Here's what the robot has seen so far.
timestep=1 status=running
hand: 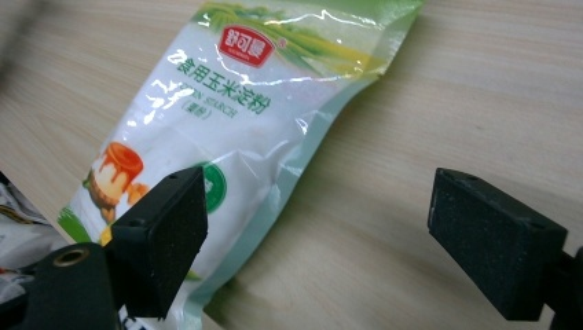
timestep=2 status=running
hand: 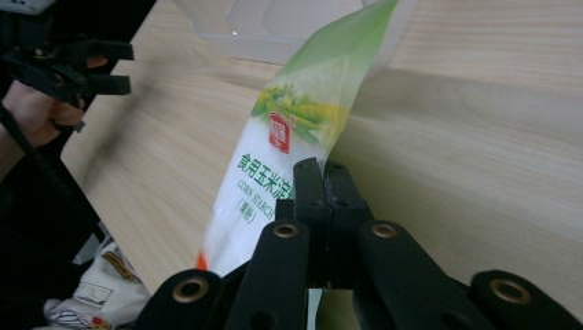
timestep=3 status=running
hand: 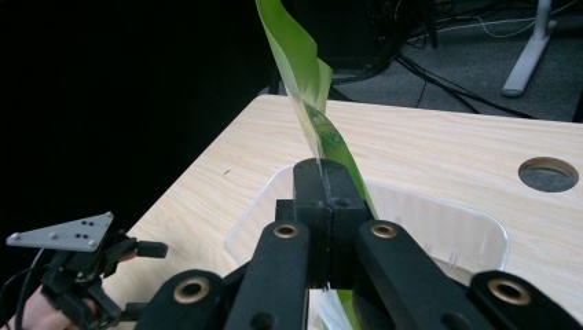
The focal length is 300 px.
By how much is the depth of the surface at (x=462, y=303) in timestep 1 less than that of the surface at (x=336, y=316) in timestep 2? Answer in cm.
6
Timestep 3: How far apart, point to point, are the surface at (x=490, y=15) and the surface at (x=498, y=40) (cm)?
25
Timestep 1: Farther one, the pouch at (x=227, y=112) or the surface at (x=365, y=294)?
pouch at (x=227, y=112)
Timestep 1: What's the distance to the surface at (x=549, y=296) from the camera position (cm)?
6
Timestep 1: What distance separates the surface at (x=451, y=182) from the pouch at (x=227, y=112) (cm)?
11
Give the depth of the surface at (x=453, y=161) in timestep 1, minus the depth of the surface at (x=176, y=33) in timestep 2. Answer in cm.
-33
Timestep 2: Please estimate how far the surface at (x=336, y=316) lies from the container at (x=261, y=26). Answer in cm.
29
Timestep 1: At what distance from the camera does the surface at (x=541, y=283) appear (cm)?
6
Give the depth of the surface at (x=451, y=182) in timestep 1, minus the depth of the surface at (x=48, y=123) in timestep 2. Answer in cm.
-29
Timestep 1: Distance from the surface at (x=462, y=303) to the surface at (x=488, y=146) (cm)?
7
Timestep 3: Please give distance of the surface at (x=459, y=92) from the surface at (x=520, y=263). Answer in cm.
123
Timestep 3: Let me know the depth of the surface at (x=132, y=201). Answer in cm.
102
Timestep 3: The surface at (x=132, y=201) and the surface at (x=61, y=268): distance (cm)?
77
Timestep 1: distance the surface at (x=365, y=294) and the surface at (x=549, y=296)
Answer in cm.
8
